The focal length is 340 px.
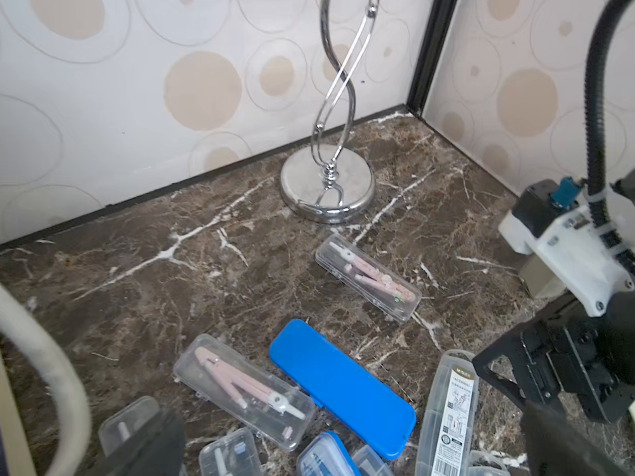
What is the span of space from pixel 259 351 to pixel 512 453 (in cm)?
27.2

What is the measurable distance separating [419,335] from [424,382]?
49 millimetres

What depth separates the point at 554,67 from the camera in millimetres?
475

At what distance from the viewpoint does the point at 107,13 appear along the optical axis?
0.373 metres

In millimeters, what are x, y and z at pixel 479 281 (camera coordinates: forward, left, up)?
(431, -217, -55)

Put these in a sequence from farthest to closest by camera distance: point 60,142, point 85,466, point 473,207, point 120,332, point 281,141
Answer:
point 281,141 > point 473,207 > point 60,142 > point 120,332 > point 85,466

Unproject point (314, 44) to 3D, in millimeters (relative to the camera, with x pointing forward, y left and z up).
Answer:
(521, 2, 280)

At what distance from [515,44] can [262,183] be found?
1.497 feet

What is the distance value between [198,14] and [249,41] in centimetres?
7.2

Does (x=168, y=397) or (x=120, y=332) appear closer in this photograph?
(x=168, y=397)

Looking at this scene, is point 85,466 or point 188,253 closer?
point 85,466

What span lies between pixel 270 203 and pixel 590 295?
15.36 inches

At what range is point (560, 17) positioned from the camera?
446 millimetres

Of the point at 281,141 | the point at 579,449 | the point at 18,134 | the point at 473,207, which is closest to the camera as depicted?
the point at 579,449

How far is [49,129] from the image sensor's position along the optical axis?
41.6 centimetres

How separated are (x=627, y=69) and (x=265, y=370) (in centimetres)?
56.9

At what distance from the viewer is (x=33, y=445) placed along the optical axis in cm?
31.6

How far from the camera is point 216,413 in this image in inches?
13.12

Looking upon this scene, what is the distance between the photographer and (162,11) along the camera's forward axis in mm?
396

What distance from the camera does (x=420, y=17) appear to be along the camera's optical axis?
0.589m

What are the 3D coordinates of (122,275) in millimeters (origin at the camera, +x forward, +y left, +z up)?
(417, 222, -41)

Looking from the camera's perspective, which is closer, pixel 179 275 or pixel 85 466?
pixel 85 466

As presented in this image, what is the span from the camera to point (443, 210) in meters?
0.504
